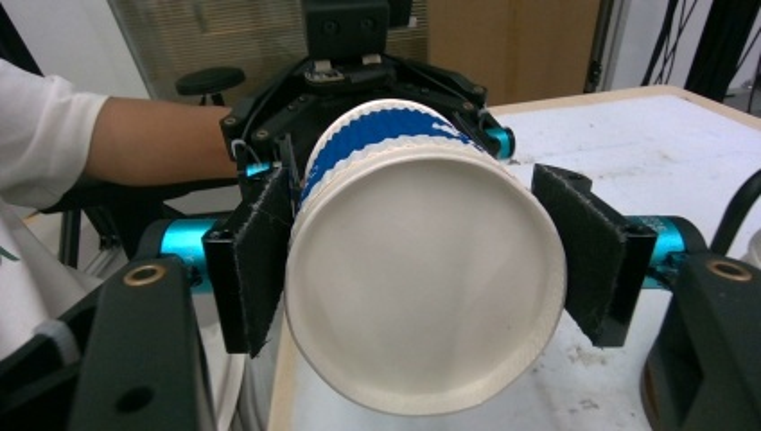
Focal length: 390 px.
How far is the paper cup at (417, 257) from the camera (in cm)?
8.1
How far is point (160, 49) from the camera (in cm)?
177.3
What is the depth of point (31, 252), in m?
0.288
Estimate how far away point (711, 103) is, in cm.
51.3
